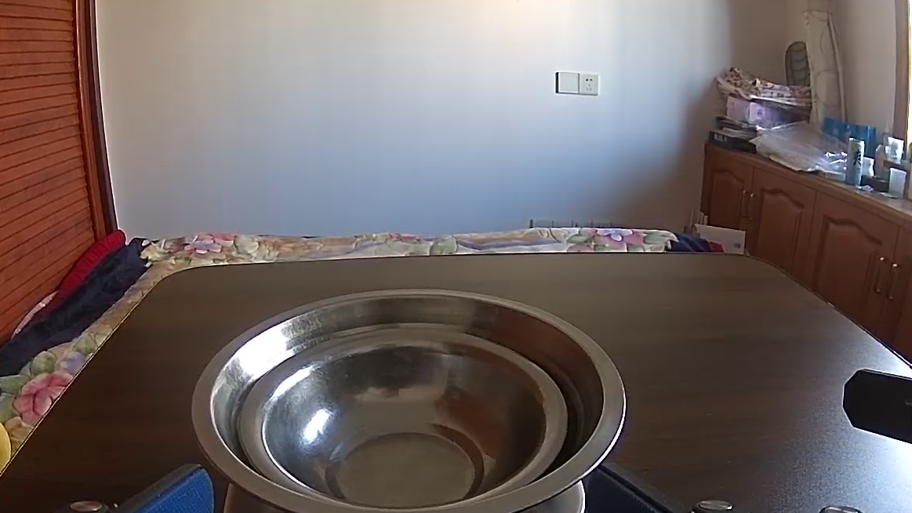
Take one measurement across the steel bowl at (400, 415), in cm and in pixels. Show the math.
Actual size ~ 13.8 cm
Edge pixels: (238, 416), (566, 416)
Apparent size = 566 - 238 = 328 px
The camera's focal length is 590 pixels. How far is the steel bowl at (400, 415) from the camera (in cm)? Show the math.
Distance from the camera = focal length * actual size / apparent size = 590 * 13.8 / 328 = 24.8 cm
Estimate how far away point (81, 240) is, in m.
1.18
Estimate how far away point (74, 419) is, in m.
0.34
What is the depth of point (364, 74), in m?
2.02
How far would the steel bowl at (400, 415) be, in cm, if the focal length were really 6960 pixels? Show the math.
Distance from the camera = focal length * actual size / apparent size = 6960 * 13.8 / 328 = 292.8 cm
